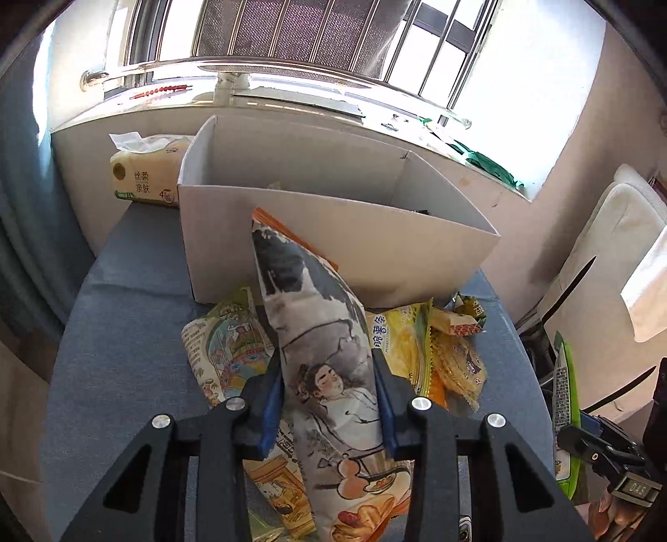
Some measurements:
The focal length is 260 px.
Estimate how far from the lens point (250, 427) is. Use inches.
2.7 inches.
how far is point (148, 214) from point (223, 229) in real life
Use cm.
21.2 centimetres.
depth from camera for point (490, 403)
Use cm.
22.2 centimetres.
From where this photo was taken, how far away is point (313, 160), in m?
0.320 metres.
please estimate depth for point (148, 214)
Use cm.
26.8 centimetres.
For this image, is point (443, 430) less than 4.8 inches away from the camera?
Yes.
